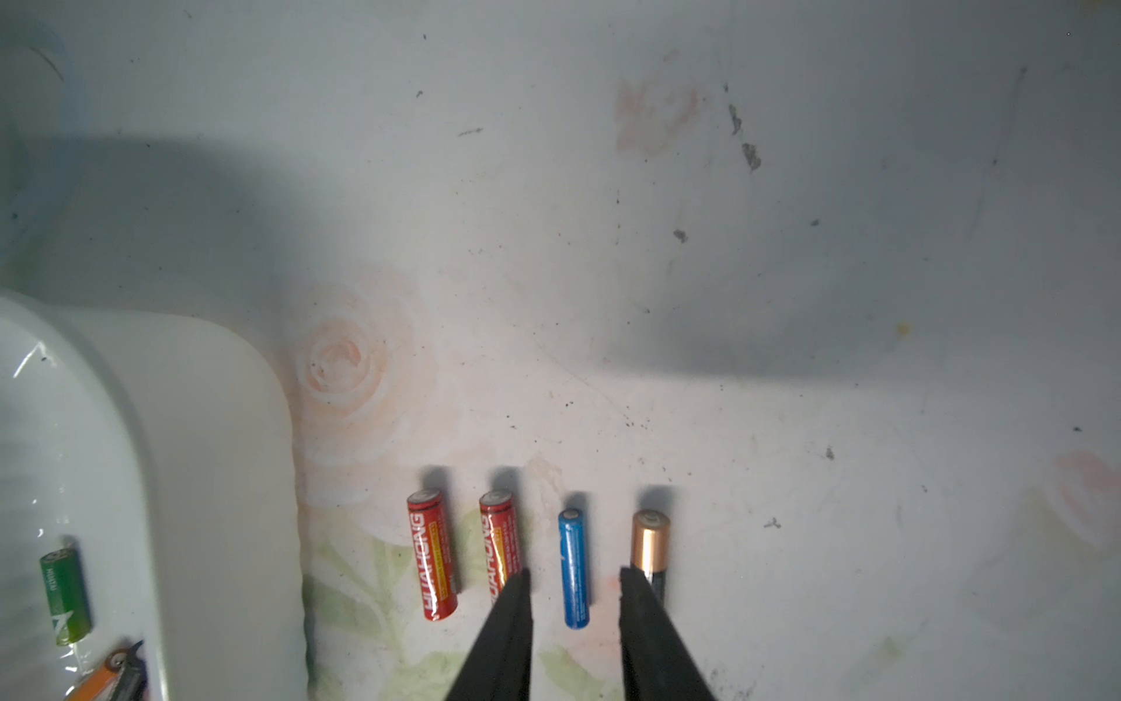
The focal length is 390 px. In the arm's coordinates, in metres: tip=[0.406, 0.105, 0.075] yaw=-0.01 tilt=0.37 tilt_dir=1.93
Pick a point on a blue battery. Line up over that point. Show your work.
Blue battery: pixel (573, 547)
Going straight down, the gripper lands at: (585, 475)
Error right in the image: about -0.004 m
Error up in the image: about -0.025 m
Image right, in the arm's axes = (cos(yaw), sin(yaw)) = (cos(-0.01), sin(-0.01)) = (1.000, -0.010)
Image up, in the arm's axes = (-sin(yaw), cos(yaw)) = (0.010, 1.000)
Move = error right * image right + error up * image up = -0.004 * (1.000, -0.010) + (-0.025) * (0.010, 1.000) = (-0.004, -0.025) m
New position = tip + move = (0.406, 0.105) + (-0.004, -0.025) = (0.402, 0.080) m
Length of the move = sqrt((-0.004)^2 + (-0.025)^2) = 0.025 m
Lined up before moving (within 0.02 m)? 0.025 >= 0.02, so no
